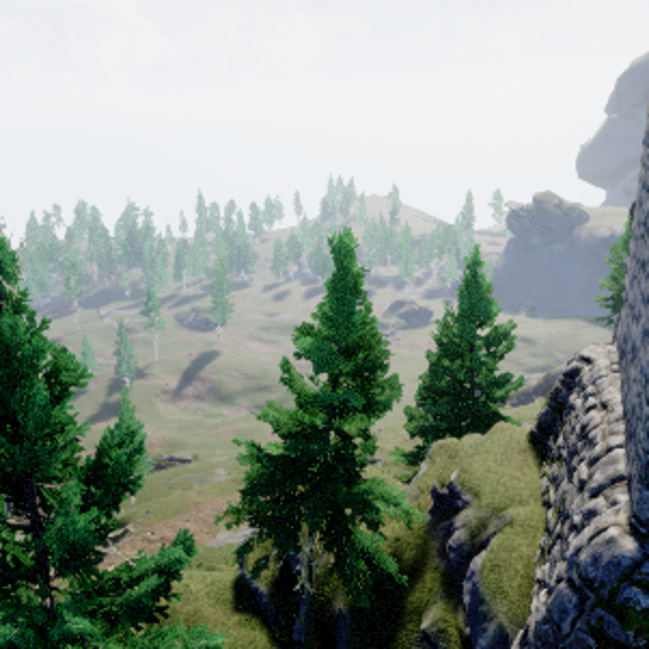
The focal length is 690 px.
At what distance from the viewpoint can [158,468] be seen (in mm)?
70155

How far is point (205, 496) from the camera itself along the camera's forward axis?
56.6 meters

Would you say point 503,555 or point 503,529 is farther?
point 503,529

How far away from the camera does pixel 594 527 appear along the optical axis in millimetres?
11058

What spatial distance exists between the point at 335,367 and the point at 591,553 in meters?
7.22

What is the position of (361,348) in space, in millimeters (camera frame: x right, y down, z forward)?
(776, 625, 16828)

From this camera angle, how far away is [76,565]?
8408mm

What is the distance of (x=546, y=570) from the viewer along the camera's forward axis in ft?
44.1

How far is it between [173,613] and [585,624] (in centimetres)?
1495

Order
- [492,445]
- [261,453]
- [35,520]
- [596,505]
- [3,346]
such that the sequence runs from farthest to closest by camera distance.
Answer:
[492,445]
[261,453]
[596,505]
[35,520]
[3,346]

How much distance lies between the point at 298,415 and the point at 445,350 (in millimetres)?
18214

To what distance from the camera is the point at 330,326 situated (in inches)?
631

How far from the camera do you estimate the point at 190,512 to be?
52190mm

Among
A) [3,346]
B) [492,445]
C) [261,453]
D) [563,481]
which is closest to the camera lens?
[3,346]

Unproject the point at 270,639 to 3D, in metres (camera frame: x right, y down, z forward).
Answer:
(-1.72, 9.56, 20.29)

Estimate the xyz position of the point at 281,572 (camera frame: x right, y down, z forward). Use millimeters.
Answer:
(-1532, 8241, 22338)

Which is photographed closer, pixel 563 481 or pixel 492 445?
pixel 563 481

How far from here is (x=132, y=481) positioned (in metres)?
8.89

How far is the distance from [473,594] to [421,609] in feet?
8.17

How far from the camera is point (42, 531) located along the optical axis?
8.90 metres

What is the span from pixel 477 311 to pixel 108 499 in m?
26.1

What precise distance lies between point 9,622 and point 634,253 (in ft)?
47.3

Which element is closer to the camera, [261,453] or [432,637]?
[432,637]
